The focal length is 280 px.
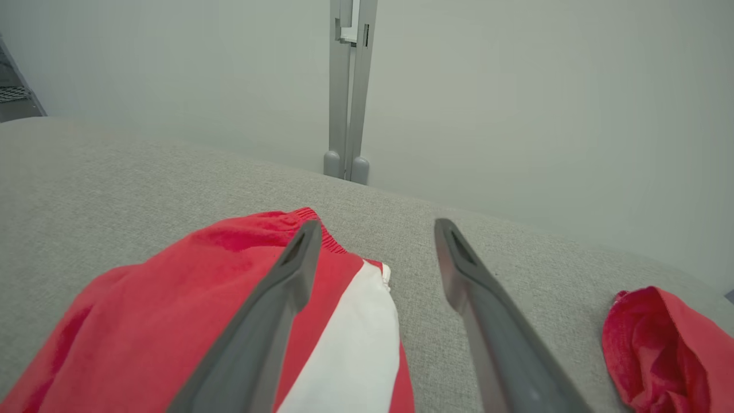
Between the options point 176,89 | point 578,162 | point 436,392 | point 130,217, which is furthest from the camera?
point 176,89

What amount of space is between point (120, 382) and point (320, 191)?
0.255 meters

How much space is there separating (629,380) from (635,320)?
0.156ft

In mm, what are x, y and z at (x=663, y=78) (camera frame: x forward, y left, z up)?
(422, -467, 200)

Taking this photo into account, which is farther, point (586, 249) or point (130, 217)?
point (586, 249)

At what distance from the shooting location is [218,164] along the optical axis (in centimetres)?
35.5

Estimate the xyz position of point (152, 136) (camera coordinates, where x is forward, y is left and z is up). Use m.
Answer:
(0.393, 0.302, 0.097)

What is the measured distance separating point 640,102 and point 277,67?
2.156 feet

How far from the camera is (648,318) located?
0.676 ft

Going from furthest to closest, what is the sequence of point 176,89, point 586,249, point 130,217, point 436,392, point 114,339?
point 176,89 → point 586,249 → point 130,217 → point 436,392 → point 114,339

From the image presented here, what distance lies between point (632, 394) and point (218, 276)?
0.277m

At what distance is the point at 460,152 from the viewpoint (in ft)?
1.922

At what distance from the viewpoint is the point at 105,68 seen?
68.9 centimetres

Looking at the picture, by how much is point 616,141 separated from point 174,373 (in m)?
0.676

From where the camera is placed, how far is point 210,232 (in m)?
0.161

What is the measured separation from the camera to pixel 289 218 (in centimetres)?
20.8

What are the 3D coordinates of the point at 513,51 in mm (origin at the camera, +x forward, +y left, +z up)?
(457, -241, 252)

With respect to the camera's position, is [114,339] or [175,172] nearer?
[114,339]

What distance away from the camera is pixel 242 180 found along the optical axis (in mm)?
334

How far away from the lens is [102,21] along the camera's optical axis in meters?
0.612

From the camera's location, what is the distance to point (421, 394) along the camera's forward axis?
0.179m

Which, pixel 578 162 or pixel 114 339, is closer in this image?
pixel 114 339

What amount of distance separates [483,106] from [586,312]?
0.391 meters
